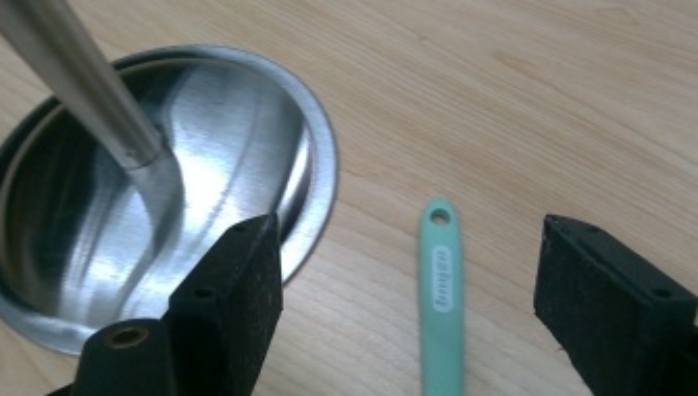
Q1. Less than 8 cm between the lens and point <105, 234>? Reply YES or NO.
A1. NO

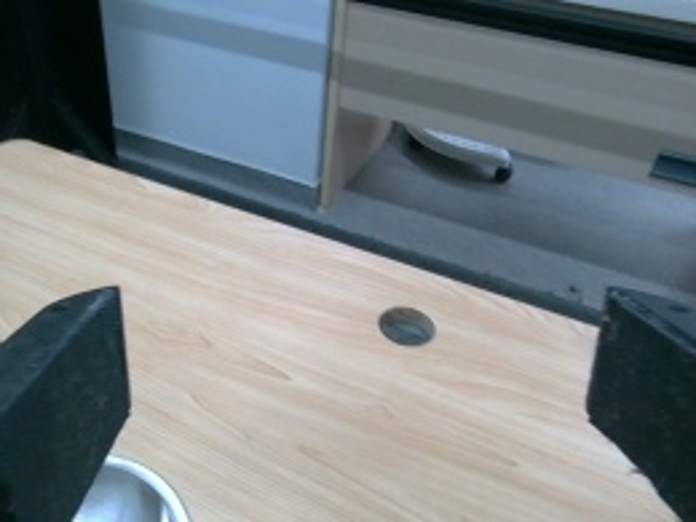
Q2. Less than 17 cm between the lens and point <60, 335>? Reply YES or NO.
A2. YES

